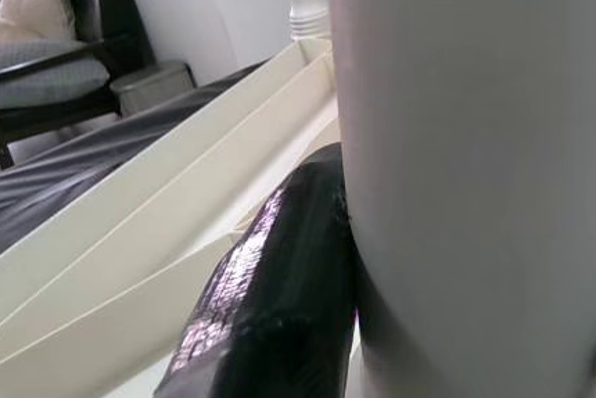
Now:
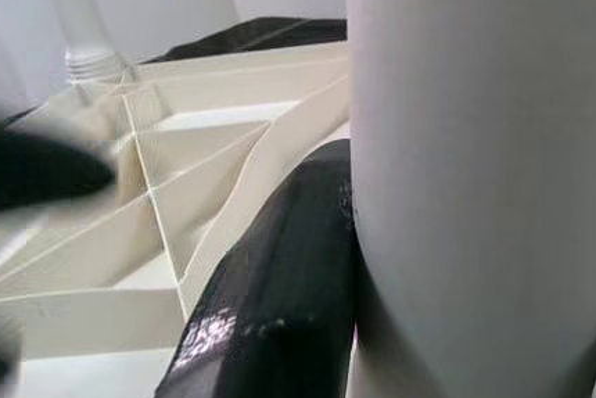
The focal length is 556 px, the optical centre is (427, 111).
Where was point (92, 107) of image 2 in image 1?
[311, 63]
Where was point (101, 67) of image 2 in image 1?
[322, 23]
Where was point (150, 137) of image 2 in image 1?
hidden
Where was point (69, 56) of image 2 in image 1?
[293, 13]
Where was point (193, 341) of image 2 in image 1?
on the gripper
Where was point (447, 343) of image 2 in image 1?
moved
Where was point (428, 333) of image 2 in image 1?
moved
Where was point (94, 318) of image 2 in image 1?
hidden
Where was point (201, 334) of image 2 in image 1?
on the gripper
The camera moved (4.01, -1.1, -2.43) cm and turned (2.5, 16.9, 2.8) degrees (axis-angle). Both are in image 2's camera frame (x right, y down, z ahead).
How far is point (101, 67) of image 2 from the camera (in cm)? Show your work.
Match in image 1: (322, 23)
Lens distortion: small
Without the rotation = (322, 23) rotated by (-2.5, -16.9, -2.8) degrees = (133, 50)
Disparity in x = 133 - 101 = 32 px
Pixels from centre = 133 - 427 = -294 px
Depth = (focal length * move right - pixels from centre * move ahead) / disparity = (556 * 4.01 - (-294) * (-2.43)) / 32 = (2229.56 - 714.42) / 32 = 1515.14 / 32 = 47.3 cm
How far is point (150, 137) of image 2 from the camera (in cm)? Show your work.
Match in image 1: hidden, so can't triangulate
Depth ≈ 38.9 cm
